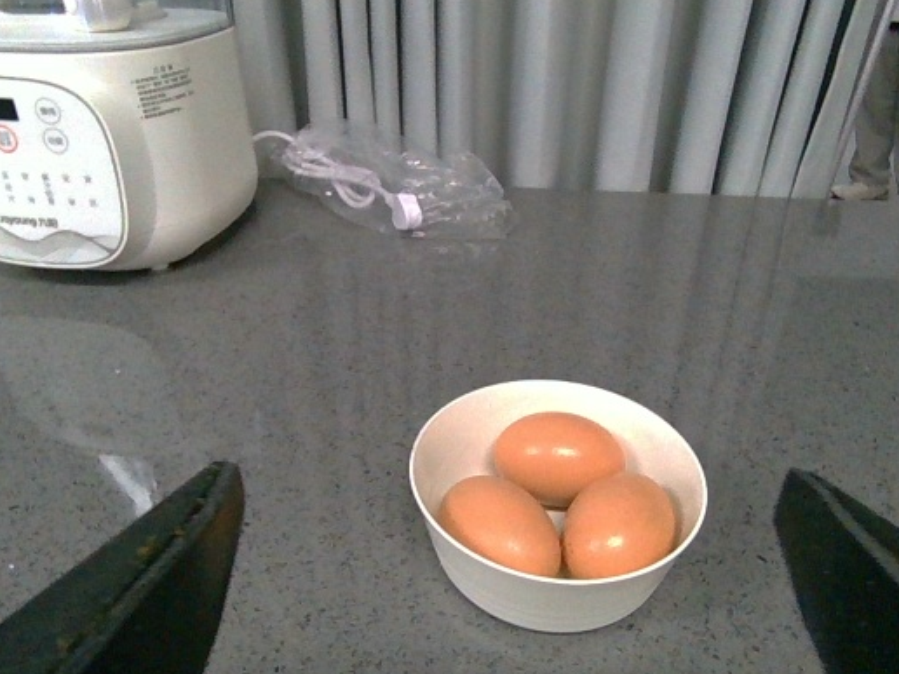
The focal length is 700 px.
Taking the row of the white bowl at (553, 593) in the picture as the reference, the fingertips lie above it.
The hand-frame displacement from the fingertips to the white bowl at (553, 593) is 31 mm right, 130 mm down and 88 mm forward.
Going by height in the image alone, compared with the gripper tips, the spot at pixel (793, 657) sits lower.
